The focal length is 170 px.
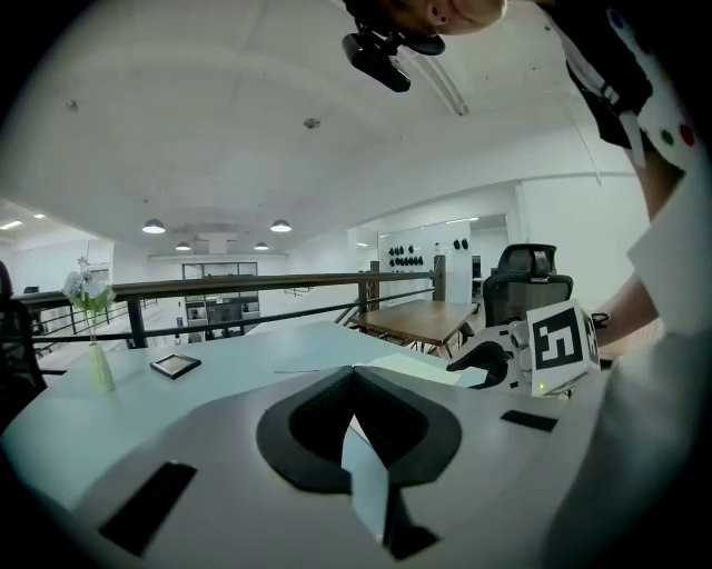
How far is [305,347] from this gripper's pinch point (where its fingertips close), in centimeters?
54.7

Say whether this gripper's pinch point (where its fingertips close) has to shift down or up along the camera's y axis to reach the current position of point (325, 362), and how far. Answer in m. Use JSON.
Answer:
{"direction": "down", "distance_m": 0.185}

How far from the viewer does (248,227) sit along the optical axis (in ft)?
16.219

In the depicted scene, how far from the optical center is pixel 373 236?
496.6 cm

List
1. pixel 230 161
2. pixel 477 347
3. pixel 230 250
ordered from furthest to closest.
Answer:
pixel 230 250 → pixel 230 161 → pixel 477 347

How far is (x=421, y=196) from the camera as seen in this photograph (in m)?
2.323

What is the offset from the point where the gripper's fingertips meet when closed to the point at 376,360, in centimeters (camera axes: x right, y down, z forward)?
(6.1, 17.7, 36.7)

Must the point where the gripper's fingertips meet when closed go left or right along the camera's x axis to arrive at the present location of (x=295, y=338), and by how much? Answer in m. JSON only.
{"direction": "left", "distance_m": 0.257}

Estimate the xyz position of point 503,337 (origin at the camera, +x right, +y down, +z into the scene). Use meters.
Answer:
(0.196, 0.069, 0.170)

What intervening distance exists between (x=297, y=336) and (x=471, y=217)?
4363 mm

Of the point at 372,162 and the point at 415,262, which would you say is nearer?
the point at 372,162

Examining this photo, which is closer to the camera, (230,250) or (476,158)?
(476,158)

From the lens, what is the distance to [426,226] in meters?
4.061

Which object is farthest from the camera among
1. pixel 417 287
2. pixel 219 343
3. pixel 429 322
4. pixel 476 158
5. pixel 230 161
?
pixel 417 287

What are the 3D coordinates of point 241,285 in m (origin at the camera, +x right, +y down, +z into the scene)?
(-0.559, 0.003, 0.749)

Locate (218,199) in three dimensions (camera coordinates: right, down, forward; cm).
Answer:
(-339.7, -214.7, 326.3)

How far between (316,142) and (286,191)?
1695mm

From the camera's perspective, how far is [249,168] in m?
2.667

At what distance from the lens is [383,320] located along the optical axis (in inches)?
38.85

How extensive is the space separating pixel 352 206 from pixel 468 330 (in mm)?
3240

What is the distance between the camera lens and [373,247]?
16.467 feet

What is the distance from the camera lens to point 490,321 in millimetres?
726

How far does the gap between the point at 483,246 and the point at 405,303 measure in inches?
135.91

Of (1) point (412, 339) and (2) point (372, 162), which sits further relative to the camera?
(2) point (372, 162)

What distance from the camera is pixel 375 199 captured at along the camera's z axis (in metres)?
2.961

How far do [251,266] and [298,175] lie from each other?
12.733 feet

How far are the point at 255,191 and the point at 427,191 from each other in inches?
151.79
